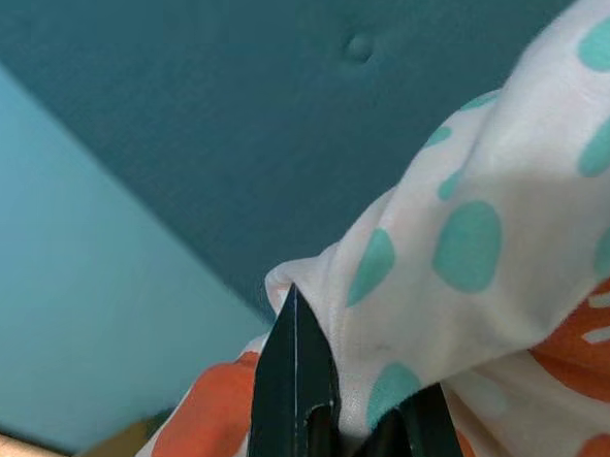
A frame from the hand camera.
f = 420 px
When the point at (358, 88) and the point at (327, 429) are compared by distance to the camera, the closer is the point at (327, 429).
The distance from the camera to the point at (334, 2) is 34.4 cm.
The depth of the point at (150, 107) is 33.7 cm.
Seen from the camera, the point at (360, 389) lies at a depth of 6.9 cm.
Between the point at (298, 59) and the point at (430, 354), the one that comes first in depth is the point at (430, 354).
